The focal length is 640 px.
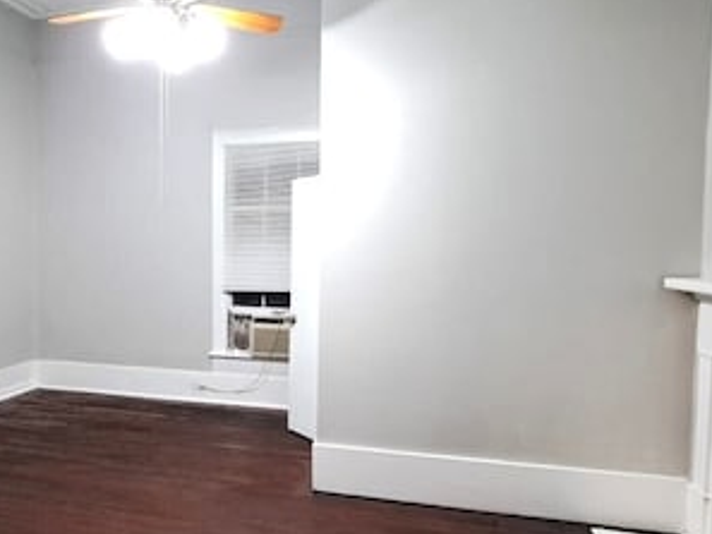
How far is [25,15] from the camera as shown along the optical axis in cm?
474

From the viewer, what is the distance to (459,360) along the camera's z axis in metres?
3.12

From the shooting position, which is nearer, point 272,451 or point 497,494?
point 497,494

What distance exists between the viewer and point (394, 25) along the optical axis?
309 centimetres

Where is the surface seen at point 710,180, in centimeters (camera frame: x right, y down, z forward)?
(135, -34, 299)

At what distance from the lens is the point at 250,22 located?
9.66ft

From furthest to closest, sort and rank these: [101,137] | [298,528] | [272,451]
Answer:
1. [101,137]
2. [272,451]
3. [298,528]

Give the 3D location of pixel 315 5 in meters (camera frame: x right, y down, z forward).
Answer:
(-0.33, -1.88, 4.71)

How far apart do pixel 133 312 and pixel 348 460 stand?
101 inches

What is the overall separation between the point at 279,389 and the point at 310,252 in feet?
4.00

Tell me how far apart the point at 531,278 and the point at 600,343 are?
15.5 inches

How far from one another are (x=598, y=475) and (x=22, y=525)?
2.51 m

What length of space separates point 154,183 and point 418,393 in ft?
9.35

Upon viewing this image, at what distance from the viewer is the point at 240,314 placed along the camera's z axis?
491 centimetres

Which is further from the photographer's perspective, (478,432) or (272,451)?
(272,451)

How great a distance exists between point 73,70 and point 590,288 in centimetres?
414

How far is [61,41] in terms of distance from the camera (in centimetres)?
490

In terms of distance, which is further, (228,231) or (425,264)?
(228,231)

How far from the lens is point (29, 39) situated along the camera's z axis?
15.9 feet

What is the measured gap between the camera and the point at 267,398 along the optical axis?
189 inches

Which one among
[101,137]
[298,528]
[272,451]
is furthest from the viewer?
[101,137]

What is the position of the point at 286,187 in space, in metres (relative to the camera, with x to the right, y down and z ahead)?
(-0.55, -0.60, 4.84)

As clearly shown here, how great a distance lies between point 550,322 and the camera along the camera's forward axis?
10.2 ft
